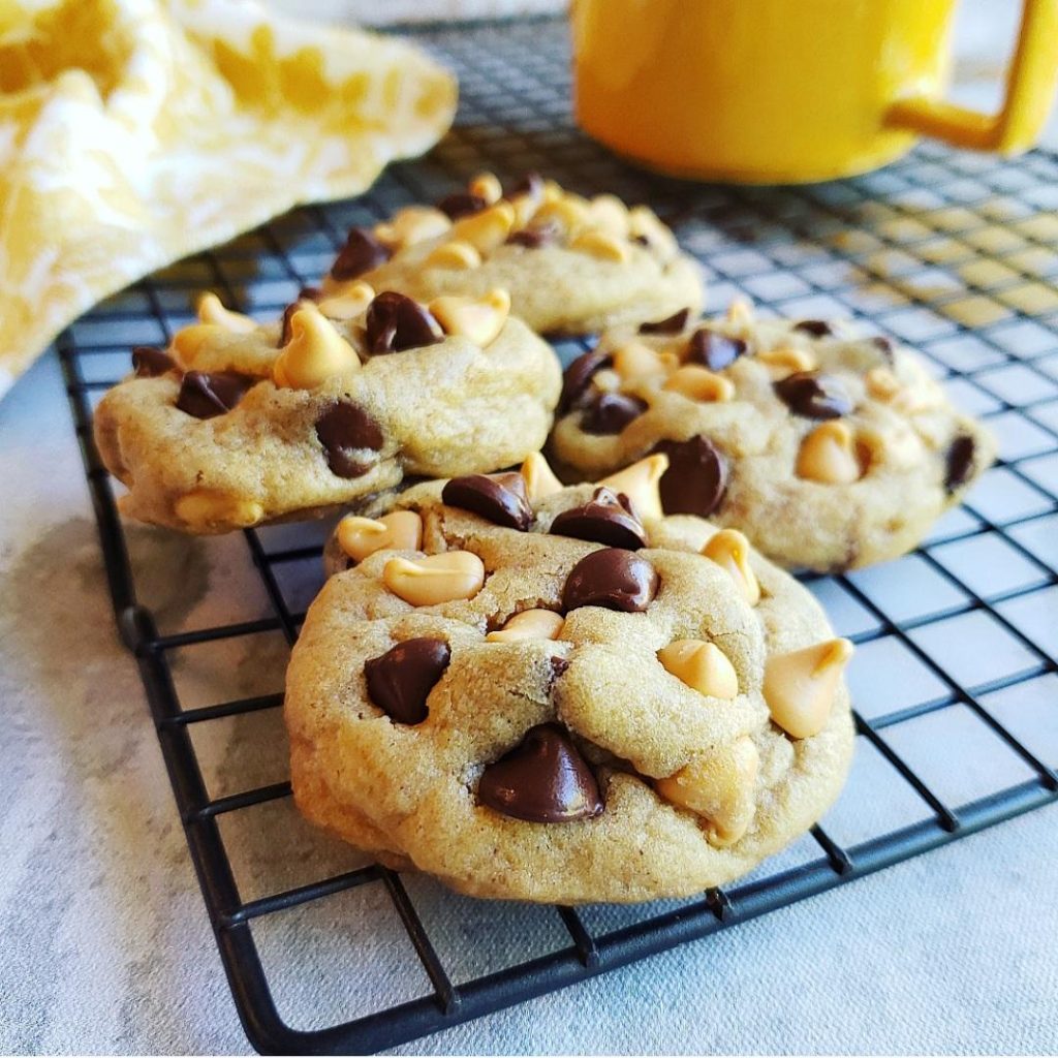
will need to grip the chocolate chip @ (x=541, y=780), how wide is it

approximately 1.2 centimetres

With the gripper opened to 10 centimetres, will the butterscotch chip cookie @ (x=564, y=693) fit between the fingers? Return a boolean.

true

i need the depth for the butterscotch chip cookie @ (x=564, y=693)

approximately 16.6 centimetres

